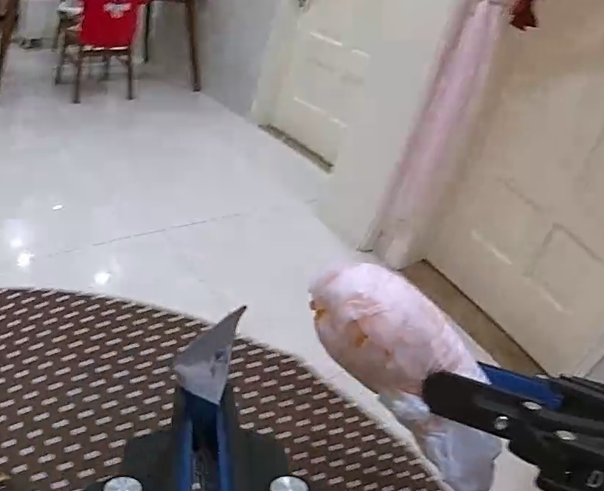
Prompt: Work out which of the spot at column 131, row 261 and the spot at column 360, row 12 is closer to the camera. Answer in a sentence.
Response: Between the spot at column 360, row 12 and the spot at column 131, row 261, the nearer to the camera turns out to be the spot at column 131, row 261.

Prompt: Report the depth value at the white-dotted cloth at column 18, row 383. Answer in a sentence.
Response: The white-dotted cloth at column 18, row 383 lies at roughly 0.22 metres from the camera.

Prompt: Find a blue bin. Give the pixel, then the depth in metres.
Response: This image doesn't seem to have a blue bin in it.

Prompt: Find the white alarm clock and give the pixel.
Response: I can't find the white alarm clock in this picture.

